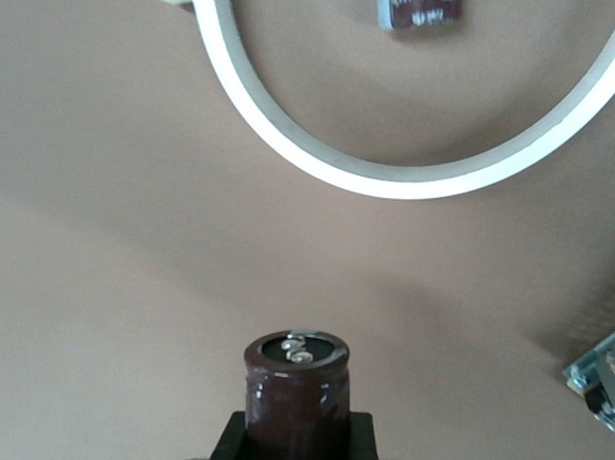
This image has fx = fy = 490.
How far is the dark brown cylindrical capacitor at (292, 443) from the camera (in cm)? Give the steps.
True size ≈ 2.8 cm
Endpoints: (249, 444), (347, 443)
Size in pixels = √((347 - 249)² + (444 - 443)²) = 98 px
Distance from the camera = focal length × true size / size in pixels = 490 × 2.8 / 98 = 14.0 cm
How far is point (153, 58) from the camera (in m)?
0.215
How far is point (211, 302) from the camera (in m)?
0.265
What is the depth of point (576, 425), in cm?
24.7
